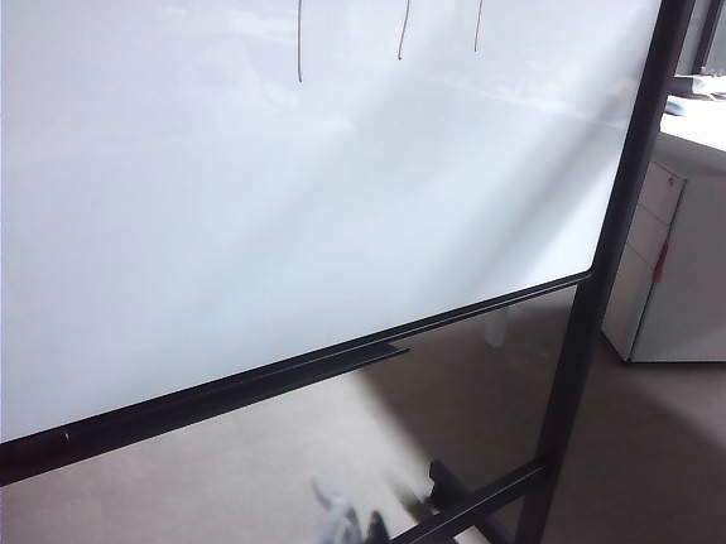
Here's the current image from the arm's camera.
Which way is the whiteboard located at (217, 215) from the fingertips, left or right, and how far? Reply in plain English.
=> 13.4 centimeters to the left to line up with the whiteboard located at (217, 215).
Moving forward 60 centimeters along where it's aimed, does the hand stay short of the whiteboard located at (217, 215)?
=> no
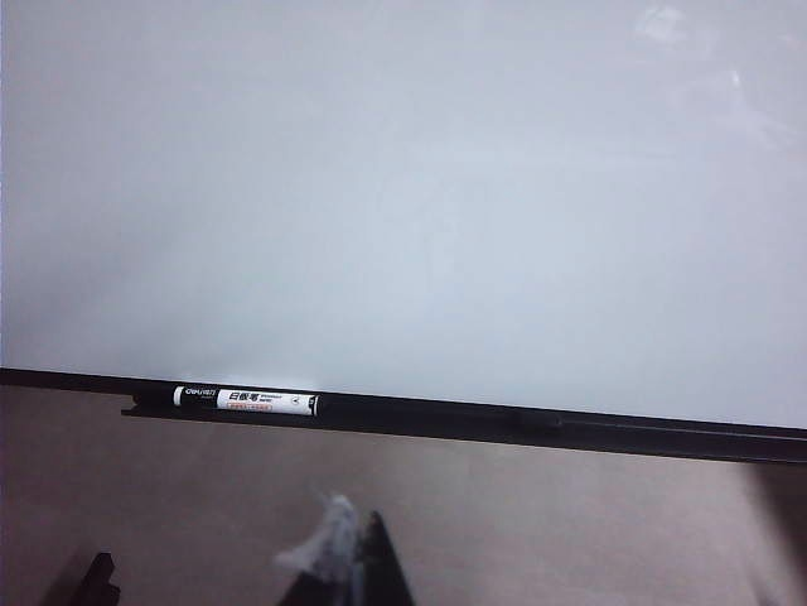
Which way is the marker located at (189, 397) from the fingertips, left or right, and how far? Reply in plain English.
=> 16.9 centimeters to the left to line up with the marker located at (189, 397).
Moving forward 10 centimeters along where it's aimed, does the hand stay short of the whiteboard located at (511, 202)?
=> yes
